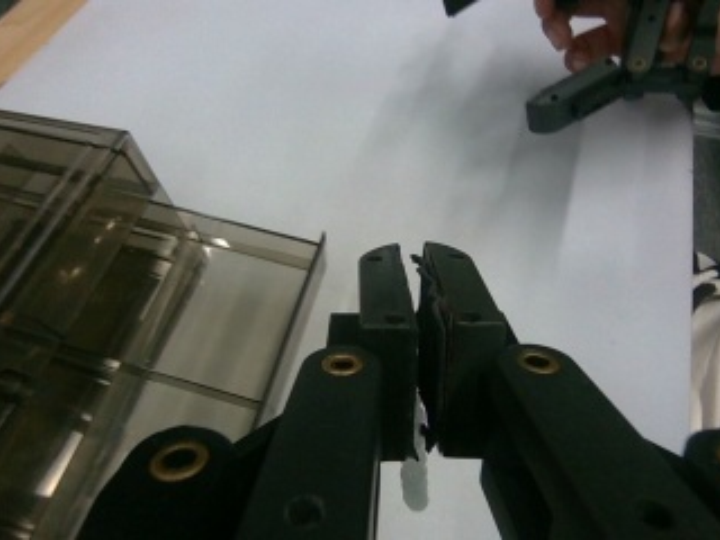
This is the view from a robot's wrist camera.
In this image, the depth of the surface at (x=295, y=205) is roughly 306 millimetres.
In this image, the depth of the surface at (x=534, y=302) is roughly 264 millimetres.
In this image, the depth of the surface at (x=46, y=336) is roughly 185 millimetres.
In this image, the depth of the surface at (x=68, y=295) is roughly 192 millimetres.
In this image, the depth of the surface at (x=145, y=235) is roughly 228 millimetres.
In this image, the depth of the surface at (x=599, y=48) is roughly 280 millimetres.
